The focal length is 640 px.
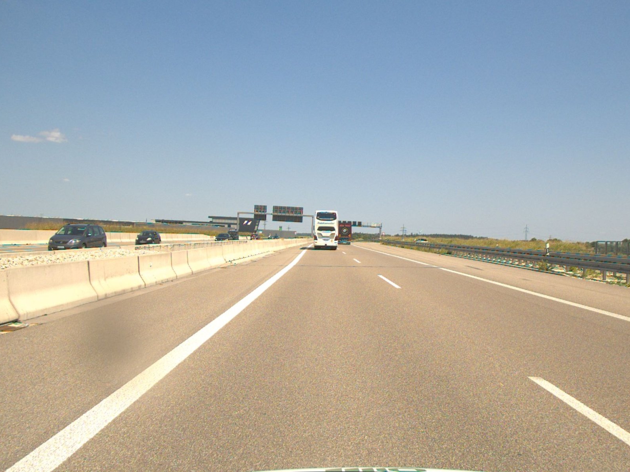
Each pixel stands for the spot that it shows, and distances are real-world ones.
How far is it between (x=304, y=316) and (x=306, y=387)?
566cm

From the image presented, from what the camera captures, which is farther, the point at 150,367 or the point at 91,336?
the point at 91,336

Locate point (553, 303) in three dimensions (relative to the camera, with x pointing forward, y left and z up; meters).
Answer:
(15.21, -5.78, -1.56)

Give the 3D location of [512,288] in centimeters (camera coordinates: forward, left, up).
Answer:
(1960, -614, -157)

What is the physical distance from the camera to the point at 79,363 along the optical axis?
25.1 ft

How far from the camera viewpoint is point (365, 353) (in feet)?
27.8

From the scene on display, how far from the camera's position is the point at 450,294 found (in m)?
17.2

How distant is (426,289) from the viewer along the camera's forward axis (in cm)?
1856

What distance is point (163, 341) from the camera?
9.27m

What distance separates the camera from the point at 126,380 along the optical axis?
6.79m

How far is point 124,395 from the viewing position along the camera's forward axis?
618cm

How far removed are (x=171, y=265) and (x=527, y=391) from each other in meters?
16.4

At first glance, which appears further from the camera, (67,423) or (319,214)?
(319,214)

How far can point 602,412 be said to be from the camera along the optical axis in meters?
5.62

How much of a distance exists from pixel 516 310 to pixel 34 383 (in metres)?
10.0

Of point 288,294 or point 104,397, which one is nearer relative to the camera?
point 104,397

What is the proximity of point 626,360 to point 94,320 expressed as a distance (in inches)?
335

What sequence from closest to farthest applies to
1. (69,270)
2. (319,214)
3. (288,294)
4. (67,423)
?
(67,423)
(69,270)
(288,294)
(319,214)

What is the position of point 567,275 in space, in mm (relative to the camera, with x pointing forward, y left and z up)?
(26237, -10580, -1595)

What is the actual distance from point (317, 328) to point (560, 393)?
4.88m

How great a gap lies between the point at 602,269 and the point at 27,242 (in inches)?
1821

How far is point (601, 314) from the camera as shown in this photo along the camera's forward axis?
12977mm

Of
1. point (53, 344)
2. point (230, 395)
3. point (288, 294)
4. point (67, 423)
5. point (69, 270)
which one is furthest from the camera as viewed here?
point (288, 294)
